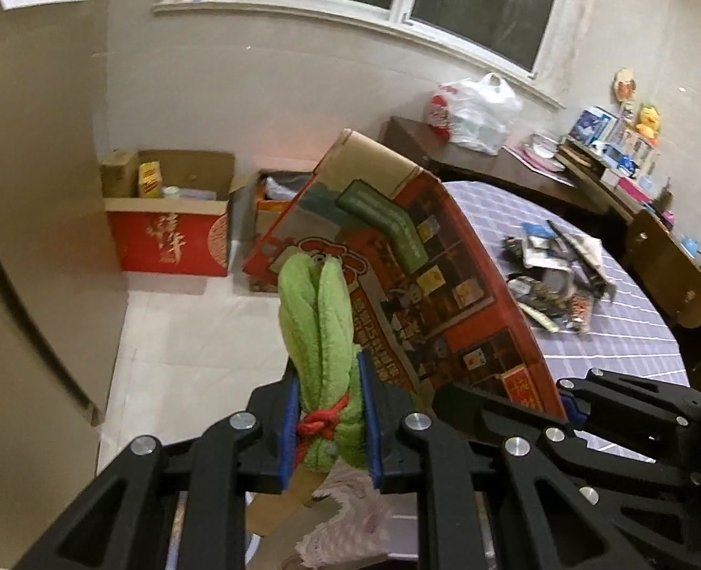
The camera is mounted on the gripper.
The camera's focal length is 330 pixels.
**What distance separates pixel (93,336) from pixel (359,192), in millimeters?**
855 mm

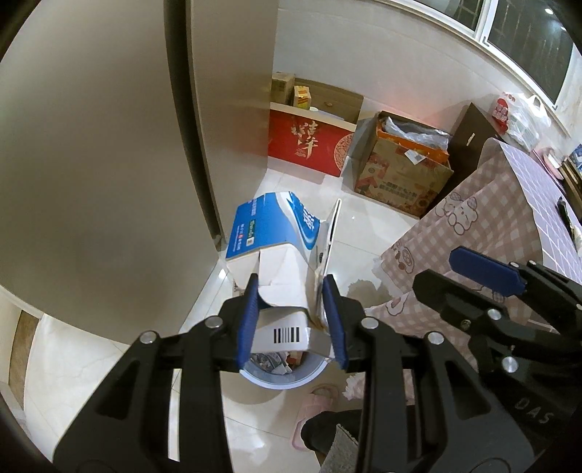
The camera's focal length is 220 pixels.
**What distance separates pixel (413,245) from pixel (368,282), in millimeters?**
488 mm

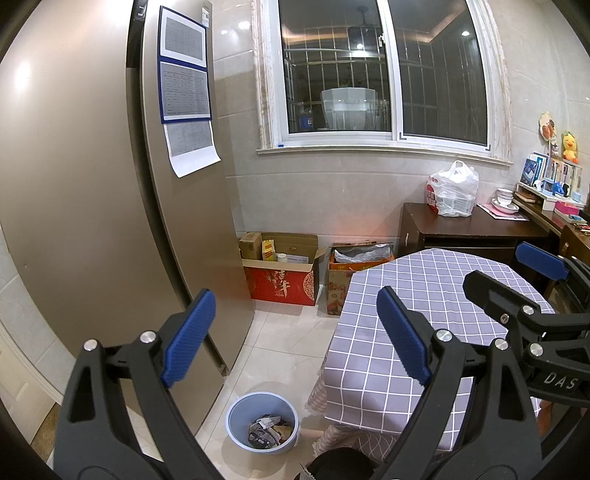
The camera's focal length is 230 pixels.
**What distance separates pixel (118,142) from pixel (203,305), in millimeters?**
547 mm

